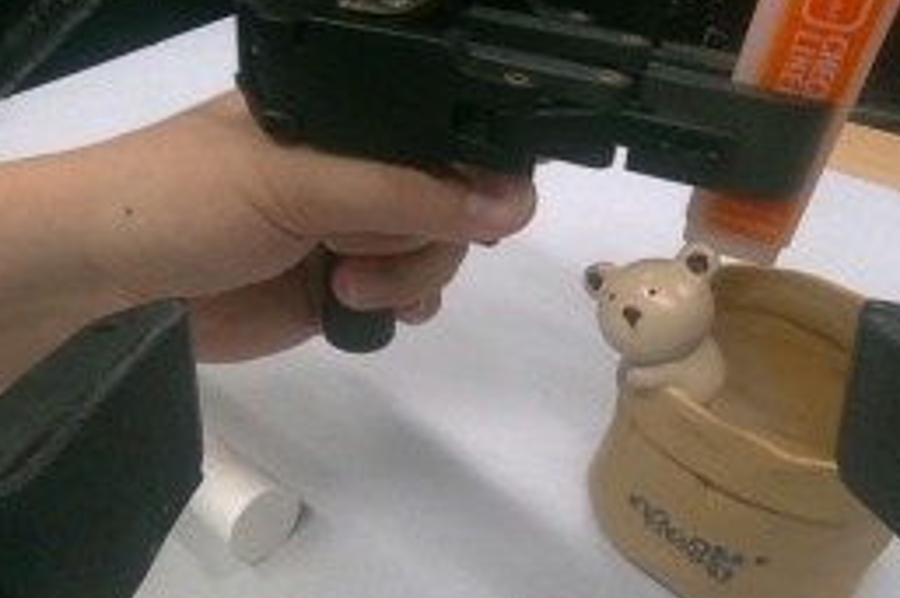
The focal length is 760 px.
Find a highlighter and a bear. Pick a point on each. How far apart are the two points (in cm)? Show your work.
Highlighter: pixel (817, 61), depth ≈ 15.8 cm
Bear: pixel (653, 326), depth ≈ 17.7 cm
Offset in the image plane ≈ 6.4 cm
Depth offset = 17.7 - 15.8 = 1.9 cm
Distance = √(offset in the image plane² + depth offset²) = √(6.4² + 1.9²) = 6.7 cm
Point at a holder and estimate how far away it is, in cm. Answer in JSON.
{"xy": [723, 512], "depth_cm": 18.6}
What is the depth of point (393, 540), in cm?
24.6
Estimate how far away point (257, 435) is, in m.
0.29
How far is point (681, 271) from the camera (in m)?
0.18
